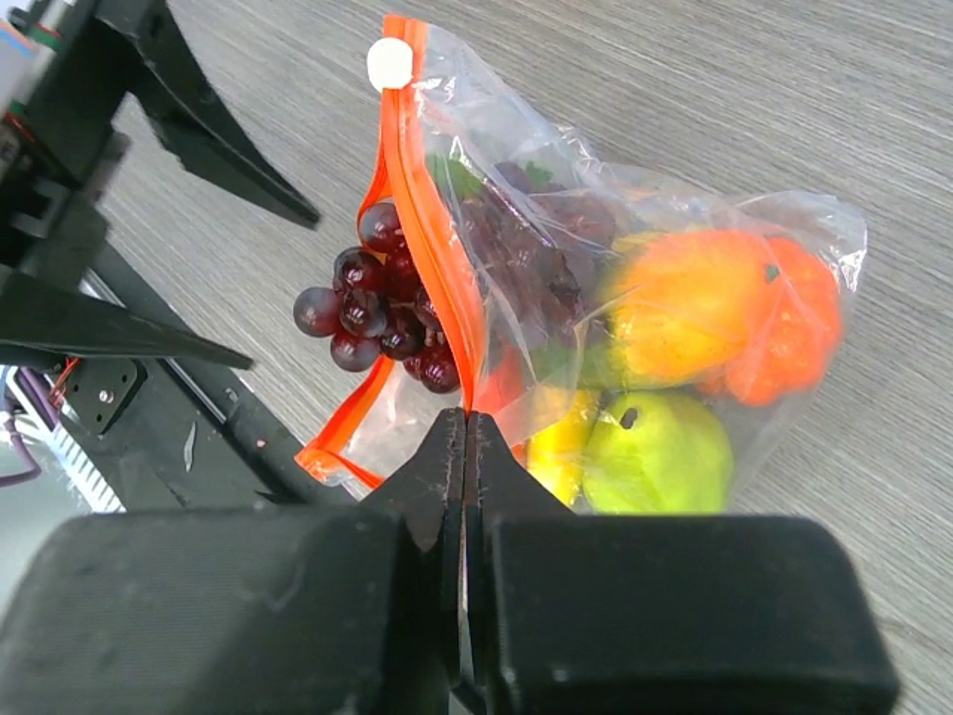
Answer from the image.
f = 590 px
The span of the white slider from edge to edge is 15 millimeters.
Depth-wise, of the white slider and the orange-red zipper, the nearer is the orange-red zipper.
